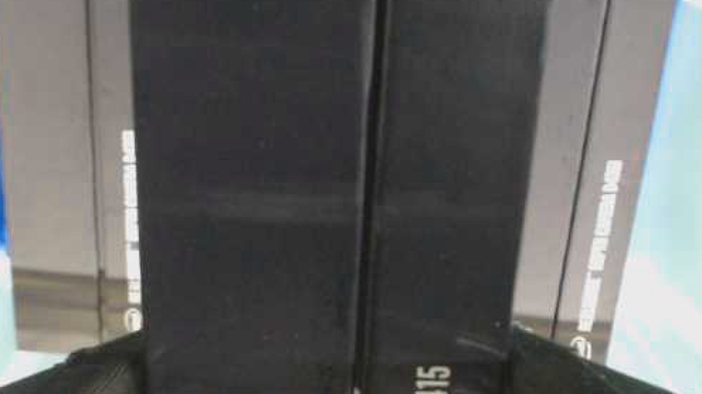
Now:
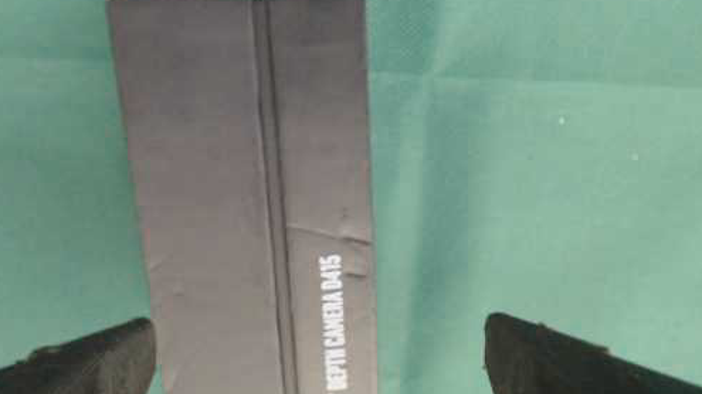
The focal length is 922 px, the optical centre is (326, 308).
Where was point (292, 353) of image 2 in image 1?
out of view
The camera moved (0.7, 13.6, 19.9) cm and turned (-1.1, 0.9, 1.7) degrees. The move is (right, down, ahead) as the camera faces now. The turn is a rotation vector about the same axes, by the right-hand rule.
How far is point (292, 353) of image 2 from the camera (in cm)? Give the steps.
In image 1: out of view, so can't triangulate
Depth by eye ≈ 22.7 cm
